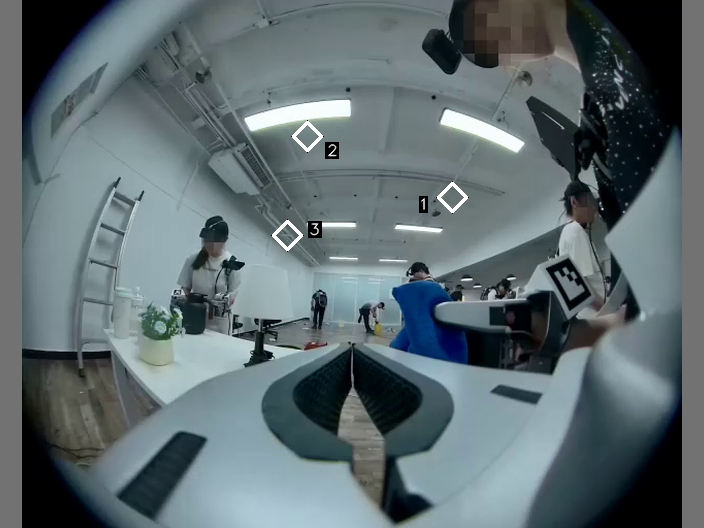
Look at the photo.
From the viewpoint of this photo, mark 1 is 329cm away.
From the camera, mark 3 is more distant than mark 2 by 233cm.
